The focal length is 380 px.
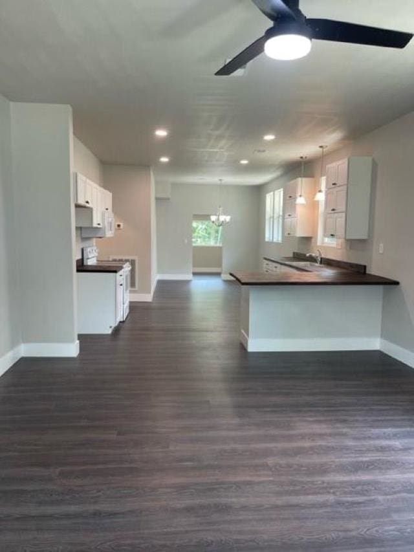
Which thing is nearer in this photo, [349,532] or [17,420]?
[349,532]

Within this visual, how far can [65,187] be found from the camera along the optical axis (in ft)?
13.1

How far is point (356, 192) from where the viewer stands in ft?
15.9

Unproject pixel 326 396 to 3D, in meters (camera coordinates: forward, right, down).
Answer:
(3.36, 1.08, 1.08)

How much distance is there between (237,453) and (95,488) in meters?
0.89

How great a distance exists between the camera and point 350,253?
5410mm

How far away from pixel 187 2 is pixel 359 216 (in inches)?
140

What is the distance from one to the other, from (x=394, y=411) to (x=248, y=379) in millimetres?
1310

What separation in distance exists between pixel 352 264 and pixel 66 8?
4448 millimetres

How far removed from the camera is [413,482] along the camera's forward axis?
218cm

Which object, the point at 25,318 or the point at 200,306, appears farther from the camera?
the point at 200,306

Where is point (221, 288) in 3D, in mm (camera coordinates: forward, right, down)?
(9453, 367, 326)

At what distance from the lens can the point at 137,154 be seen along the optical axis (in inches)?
253

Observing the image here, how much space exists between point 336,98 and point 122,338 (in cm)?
379

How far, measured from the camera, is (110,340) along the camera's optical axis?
4.98 meters

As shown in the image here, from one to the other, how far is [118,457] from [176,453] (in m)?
0.36

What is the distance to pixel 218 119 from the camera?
4.29 metres

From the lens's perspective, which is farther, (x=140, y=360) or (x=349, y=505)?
(x=140, y=360)

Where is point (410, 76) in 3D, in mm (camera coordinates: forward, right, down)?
(3080, 1670, -1641)

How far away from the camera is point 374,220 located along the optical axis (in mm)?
4781

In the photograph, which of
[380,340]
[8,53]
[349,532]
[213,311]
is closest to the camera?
[349,532]

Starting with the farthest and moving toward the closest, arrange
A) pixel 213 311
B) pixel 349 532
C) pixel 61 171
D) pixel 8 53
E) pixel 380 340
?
1. pixel 213 311
2. pixel 380 340
3. pixel 61 171
4. pixel 8 53
5. pixel 349 532

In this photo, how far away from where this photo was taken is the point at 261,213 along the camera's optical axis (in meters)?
11.0
